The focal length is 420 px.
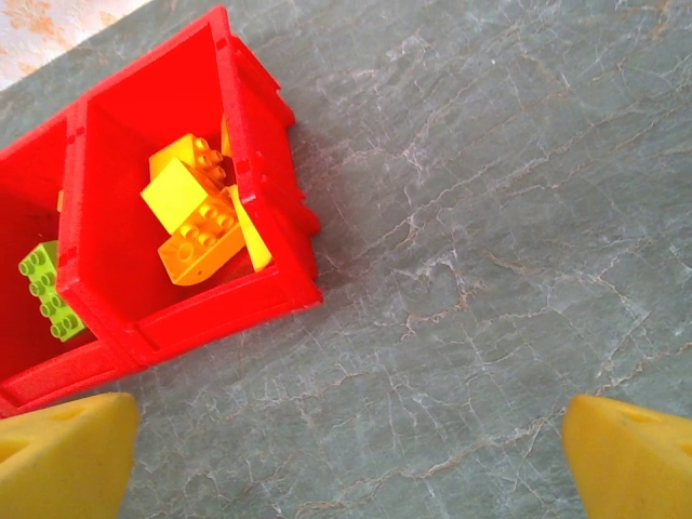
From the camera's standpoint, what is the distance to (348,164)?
0.272 meters

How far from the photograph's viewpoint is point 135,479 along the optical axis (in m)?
0.263

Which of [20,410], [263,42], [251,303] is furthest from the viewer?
[263,42]

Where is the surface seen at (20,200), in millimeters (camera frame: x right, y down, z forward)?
(-251, -42, 318)

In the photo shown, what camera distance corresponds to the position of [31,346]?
29.6 centimetres

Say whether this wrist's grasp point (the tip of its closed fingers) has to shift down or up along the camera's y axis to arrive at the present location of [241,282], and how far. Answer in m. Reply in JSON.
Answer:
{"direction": "up", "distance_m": 0.022}

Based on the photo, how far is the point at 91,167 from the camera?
0.822 feet

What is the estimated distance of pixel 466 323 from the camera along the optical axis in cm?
21.1

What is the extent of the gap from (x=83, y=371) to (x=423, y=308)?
0.202 meters

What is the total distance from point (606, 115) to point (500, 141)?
52 mm

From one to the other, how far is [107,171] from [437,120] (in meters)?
0.205

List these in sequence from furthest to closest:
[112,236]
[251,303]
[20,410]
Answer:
[20,410] → [112,236] → [251,303]

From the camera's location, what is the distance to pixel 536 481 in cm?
17.9

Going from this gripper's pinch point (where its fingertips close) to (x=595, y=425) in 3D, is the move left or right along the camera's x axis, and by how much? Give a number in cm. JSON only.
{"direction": "right", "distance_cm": 4.8}

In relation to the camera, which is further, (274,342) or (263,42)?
(263,42)

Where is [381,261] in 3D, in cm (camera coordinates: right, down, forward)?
(1.8, 0.3, 24.1)

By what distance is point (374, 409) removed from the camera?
21.6cm

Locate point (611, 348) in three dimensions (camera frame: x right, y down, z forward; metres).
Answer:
(0.114, 0.040, 0.183)

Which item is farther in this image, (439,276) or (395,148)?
(395,148)

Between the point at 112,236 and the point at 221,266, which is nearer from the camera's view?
the point at 112,236

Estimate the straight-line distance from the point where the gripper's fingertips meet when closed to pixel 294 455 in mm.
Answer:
154

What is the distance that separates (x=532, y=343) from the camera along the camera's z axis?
0.644 feet

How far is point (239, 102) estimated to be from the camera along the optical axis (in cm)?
21.3

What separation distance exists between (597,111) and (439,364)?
6.07 inches

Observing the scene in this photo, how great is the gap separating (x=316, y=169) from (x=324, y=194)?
0.83 inches

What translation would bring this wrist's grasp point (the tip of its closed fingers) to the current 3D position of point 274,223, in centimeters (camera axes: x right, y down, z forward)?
(-3.4, -5.0, 9.6)

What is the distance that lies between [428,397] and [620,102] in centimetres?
17.9
